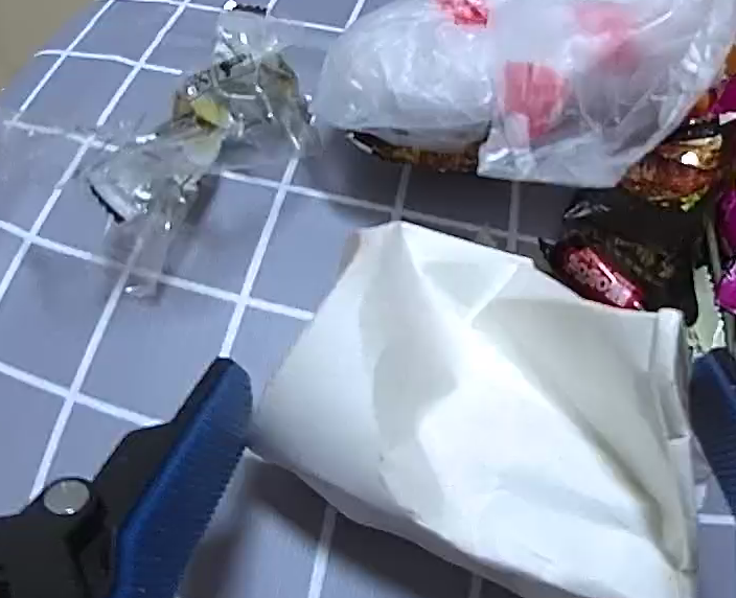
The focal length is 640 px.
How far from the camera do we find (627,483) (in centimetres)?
9.8

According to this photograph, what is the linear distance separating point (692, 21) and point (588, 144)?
43 millimetres

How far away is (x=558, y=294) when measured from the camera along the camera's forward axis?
10.9cm

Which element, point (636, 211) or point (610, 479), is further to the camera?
point (636, 211)

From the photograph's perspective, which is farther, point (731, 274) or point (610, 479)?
point (731, 274)

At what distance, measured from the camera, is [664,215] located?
164 mm

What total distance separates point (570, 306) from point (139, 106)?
0.157 m

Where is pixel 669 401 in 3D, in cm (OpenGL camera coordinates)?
(4.9, -1.9, -9.8)

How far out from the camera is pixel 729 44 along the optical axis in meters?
0.124

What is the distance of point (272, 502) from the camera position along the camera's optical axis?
140 millimetres

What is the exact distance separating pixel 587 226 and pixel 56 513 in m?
0.142

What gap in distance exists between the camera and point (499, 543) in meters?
0.095

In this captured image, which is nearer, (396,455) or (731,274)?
(396,455)

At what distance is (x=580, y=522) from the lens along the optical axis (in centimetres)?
9.6

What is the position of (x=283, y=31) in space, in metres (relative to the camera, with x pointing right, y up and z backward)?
(-0.033, 0.097, -0.222)

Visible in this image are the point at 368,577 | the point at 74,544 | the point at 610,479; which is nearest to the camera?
the point at 74,544

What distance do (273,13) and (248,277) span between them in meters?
0.119

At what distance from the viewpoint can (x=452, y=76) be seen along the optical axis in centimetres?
14.8

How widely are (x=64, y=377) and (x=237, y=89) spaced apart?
0.309ft

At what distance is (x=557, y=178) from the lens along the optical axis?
13.0 cm

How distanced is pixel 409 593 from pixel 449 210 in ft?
0.350

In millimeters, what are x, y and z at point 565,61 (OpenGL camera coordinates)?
(46, 55, -138)

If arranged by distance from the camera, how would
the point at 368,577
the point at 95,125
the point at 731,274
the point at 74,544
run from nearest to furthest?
1. the point at 74,544
2. the point at 368,577
3. the point at 731,274
4. the point at 95,125
